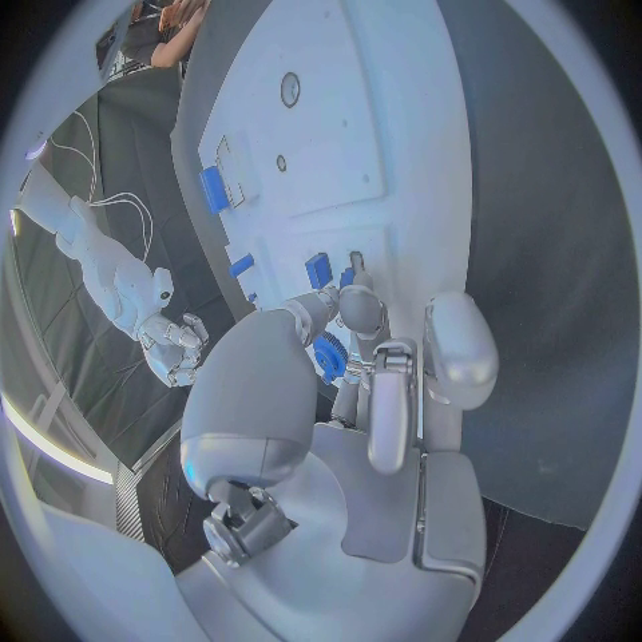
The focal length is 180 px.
**Work out how far the surface at [218, 320] is from the surface at [289, 175]. In centimeters, please.**
130

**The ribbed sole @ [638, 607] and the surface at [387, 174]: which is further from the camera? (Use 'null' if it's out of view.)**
null

**Where in the image can you see a blue block? (Use 'null' if it's out of view.)**
[320, 268]

